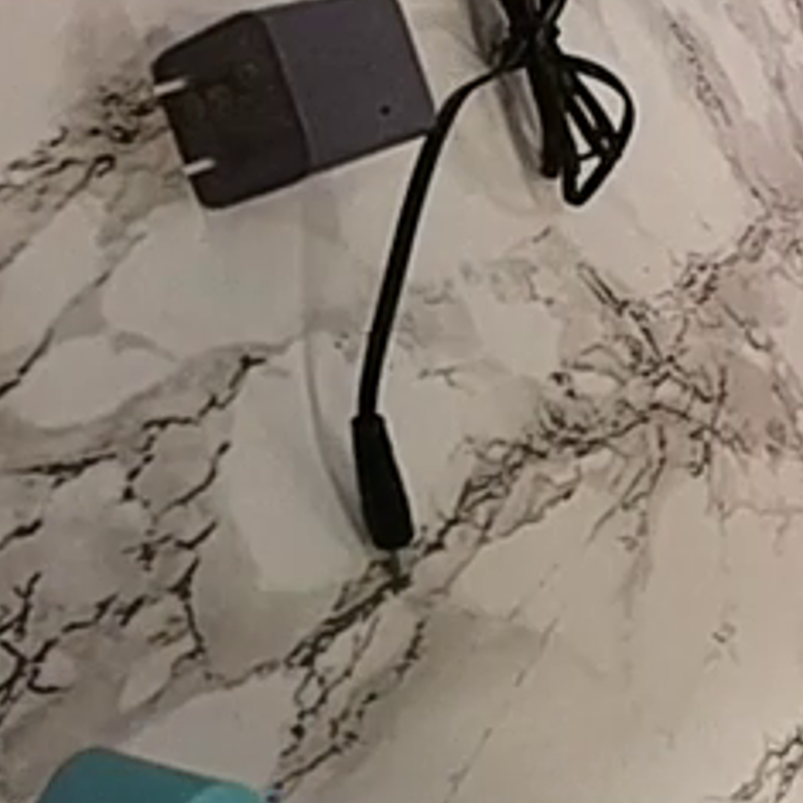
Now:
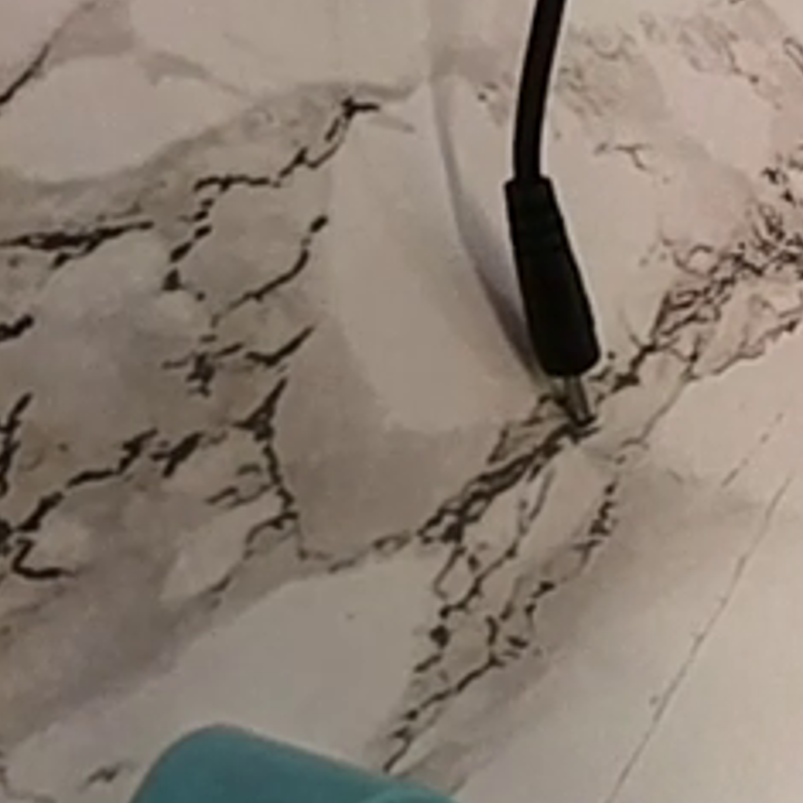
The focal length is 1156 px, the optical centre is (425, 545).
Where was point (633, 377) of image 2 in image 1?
[440, 544]
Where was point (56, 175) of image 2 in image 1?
[56, 424]
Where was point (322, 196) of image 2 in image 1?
[226, 428]
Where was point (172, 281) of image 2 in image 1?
[128, 494]
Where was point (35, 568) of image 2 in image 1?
[42, 686]
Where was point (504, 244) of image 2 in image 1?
[348, 454]
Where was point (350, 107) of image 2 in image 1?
[246, 362]
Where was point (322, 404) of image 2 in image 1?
[222, 574]
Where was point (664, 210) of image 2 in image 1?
[469, 415]
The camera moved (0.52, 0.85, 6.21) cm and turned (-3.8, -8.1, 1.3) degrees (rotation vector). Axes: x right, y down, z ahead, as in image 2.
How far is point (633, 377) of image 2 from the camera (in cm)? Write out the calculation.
In image 1: (440, 544)
Lens distortion: small
Without the rotation = (440, 544) rotated by (3.8, 8.1, -1.3) degrees = (604, 464)
Parallax in y = 464 - 377 = 87 px
Pixels from centre = 464 - 545 = -81 px
Depth = (focal length · move down - pixels from centre · move ahead) / parallax = (1156 · 0.85 - (-81) · 6.21) / 87 = (982.6 - (-503.01)) / 87 = 1485.61 / 87 = 17.1 cm
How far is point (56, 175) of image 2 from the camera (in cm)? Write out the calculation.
In image 1: (56, 424)
Lens distortion: too large to triangulate
Depth by eye ≈ 10.5 cm
